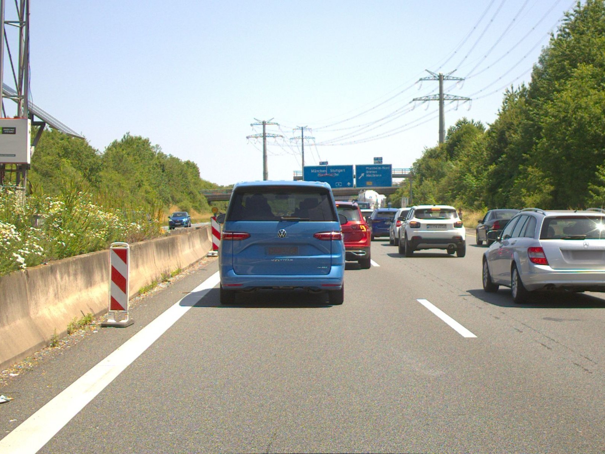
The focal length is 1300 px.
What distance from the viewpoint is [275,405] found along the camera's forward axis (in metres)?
9.75

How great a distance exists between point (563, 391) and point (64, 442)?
14.1 feet

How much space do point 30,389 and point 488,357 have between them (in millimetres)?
4724

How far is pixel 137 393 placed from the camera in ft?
33.9

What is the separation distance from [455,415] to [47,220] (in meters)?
8.48

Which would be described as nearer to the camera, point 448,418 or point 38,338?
point 448,418

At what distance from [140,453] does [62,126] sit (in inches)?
425

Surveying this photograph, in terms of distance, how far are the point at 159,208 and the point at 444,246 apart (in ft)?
39.7

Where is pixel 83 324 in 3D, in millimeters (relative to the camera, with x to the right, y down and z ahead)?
(-2524, 1117, 14966)

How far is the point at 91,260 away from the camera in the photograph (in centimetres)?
1646

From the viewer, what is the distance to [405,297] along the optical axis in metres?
21.0

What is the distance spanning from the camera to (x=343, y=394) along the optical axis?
10.4 m

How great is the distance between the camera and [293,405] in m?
9.86

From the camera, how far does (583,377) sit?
11348 mm

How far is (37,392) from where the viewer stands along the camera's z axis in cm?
1042

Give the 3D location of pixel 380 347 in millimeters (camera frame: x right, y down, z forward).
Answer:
(835, 1273, 13765)

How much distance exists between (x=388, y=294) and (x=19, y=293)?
33.6 ft

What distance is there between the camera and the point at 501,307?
19.3m

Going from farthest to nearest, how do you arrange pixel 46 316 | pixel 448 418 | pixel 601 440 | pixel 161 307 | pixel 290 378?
pixel 161 307 → pixel 46 316 → pixel 290 378 → pixel 448 418 → pixel 601 440

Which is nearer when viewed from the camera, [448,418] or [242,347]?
[448,418]

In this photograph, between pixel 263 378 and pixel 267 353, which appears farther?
pixel 267 353

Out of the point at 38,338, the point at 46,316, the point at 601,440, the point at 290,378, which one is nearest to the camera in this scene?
the point at 601,440

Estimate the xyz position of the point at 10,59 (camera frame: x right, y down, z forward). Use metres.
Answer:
(-3.96, -2.25, 17.58)
